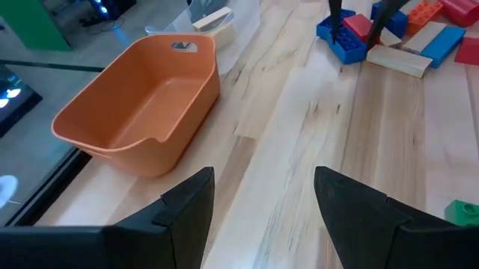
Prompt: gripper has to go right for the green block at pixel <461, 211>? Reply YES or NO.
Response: YES

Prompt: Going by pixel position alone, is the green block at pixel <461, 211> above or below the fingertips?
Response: below

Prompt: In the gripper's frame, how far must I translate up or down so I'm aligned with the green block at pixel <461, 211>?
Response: down 2.6 inches

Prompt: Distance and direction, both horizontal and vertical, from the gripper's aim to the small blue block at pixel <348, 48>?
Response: right 5.6 inches and up 2.2 inches

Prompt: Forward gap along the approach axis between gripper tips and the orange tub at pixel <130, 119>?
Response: 10.2 inches

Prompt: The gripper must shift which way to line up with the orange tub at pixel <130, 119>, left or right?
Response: left

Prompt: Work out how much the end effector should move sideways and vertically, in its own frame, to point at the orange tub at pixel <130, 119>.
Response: left 7.1 inches and down 1.8 inches

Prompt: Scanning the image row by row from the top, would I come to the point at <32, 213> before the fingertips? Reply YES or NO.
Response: NO

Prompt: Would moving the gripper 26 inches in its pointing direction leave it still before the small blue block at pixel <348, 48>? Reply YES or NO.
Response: NO

